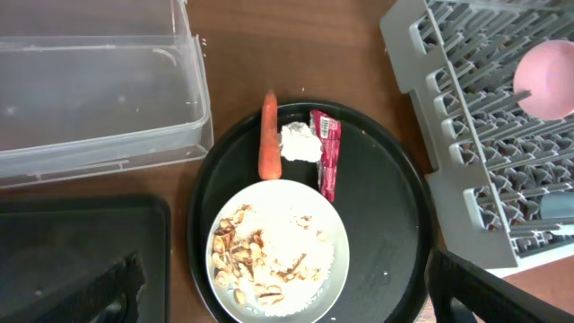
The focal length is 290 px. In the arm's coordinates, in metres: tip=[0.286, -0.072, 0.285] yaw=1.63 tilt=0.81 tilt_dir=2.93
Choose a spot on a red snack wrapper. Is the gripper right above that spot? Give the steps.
Red snack wrapper: at (326, 126)
Where the gripper would land: (224, 258)
Gap right in the picture ≈ 0.139 m
Gap up in the picture ≈ 0.193 m
Picture right, in the arm's axes = (cos(yaw), sin(yaw)) = (cos(1.63), sin(1.63)) = (-0.059, 0.998)
Picture up, in the arm's axes = (-sin(yaw), cos(yaw)) = (-0.998, -0.059)
Move = gap right × picture right + gap up × picture up = 0.139 × (-0.059, 0.998) + 0.193 × (-0.998, -0.059) = (-0.201, 0.127) m
Target = tip + move = (0.286, -0.072) + (-0.201, 0.127) = (0.085, 0.055) m
Length of the move = √((-0.201)² + 0.127²) = 0.238 m
Lined up (within 0.02 m)? 0.238 ≥ 0.02, so no
